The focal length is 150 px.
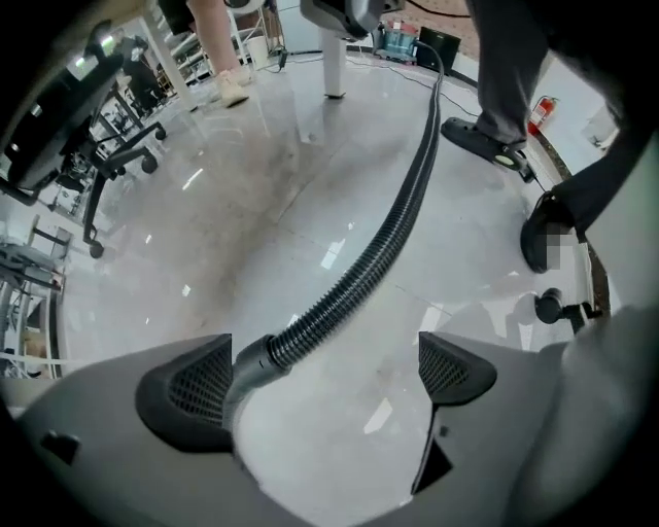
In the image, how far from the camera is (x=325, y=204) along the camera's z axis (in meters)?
0.235

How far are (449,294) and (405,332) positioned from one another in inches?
3.43

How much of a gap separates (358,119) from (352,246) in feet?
1.186

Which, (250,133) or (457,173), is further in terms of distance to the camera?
(250,133)

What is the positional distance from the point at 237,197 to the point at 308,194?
0.436ft

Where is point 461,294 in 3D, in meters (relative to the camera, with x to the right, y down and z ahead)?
(0.195, 0.049, 0.186)

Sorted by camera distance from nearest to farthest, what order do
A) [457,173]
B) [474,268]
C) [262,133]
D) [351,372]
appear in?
[351,372], [474,268], [457,173], [262,133]

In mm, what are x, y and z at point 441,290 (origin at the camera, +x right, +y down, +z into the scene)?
(157, 41, 190)

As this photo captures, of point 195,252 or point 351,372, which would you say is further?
point 195,252

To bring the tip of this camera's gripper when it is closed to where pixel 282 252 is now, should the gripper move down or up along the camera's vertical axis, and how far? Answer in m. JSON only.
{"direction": "up", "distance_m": 0.066}

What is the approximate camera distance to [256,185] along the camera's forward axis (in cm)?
25.3

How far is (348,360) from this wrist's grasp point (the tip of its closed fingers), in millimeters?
91

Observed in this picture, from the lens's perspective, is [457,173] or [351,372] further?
[457,173]

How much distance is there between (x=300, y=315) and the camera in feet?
0.617

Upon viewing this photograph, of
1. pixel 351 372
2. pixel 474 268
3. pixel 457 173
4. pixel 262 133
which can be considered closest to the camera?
pixel 351 372

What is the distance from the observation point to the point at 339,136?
29.1cm

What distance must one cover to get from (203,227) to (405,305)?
0.348 m

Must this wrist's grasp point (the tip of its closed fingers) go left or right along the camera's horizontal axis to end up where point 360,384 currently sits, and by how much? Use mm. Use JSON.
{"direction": "right", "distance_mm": 31}

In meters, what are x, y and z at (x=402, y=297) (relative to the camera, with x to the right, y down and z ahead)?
(0.095, 0.047, 0.190)

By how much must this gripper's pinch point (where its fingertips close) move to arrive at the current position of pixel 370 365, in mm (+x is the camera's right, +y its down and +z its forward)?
(42, 74, 57)

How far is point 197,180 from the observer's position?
272mm

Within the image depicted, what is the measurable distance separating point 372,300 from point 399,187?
0.196 m

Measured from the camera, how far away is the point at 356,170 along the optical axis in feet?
0.841

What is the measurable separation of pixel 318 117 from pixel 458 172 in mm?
368

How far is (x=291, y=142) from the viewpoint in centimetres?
28.9

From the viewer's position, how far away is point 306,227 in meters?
0.223

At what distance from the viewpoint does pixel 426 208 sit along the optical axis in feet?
0.755
